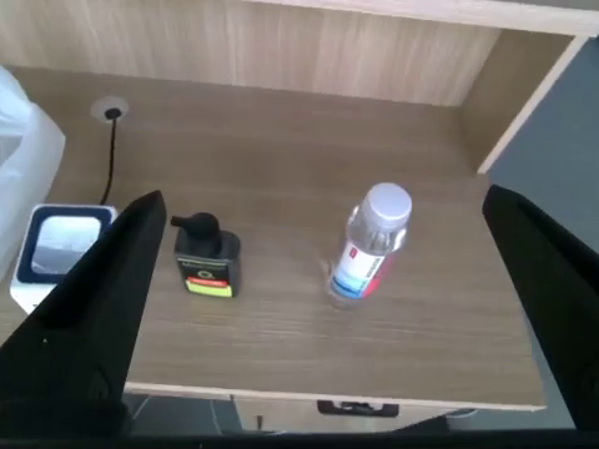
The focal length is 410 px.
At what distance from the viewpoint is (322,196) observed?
0.589 meters

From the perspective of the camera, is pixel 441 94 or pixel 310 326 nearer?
pixel 310 326

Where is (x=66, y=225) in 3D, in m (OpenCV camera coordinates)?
(-0.261, 0.001, 0.451)

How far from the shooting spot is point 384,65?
2.081ft

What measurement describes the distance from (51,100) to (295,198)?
1.355 ft

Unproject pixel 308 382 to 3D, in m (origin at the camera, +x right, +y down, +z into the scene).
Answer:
(0.011, 0.180, 0.463)

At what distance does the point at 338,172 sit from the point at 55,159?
1.267 ft

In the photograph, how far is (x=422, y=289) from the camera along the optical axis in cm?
54.0

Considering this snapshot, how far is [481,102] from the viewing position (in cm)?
64.3

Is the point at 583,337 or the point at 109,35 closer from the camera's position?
the point at 583,337

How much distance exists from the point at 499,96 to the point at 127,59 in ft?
1.839

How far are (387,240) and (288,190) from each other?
245 mm

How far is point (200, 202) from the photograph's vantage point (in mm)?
558

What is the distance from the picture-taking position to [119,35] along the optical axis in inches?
22.98

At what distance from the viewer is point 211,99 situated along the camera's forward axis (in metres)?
0.647

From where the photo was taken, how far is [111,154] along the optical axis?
575mm

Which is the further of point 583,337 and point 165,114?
point 165,114

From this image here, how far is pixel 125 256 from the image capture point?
0.303 ft

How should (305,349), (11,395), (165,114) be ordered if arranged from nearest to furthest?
(11,395) → (305,349) → (165,114)

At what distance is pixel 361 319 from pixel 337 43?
396 mm

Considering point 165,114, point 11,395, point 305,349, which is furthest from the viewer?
point 165,114

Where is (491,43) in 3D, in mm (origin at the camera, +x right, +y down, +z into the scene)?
(291, -276, 619)

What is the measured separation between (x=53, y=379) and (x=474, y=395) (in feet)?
1.668
